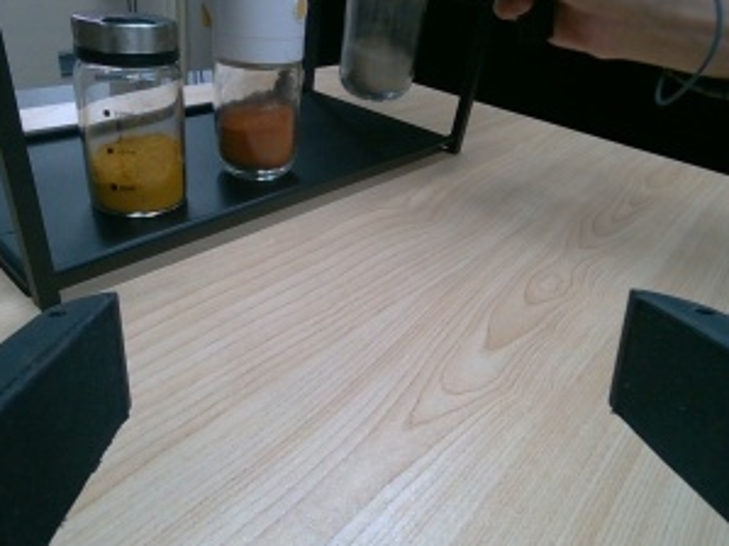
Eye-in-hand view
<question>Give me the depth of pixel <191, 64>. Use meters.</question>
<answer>Approximately 1.702m.</answer>
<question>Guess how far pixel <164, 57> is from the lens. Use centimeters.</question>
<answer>Maybe 27.4cm.</answer>
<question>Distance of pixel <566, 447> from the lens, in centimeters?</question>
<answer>Pixel <566, 447> sits about 22.3cm away.</answer>
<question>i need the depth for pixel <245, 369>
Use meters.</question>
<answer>Somewhere near 0.229m.</answer>
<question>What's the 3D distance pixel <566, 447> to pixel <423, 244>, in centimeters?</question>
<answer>About 16.3cm, straight-line.</answer>
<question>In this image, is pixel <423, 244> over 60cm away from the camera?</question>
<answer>no</answer>
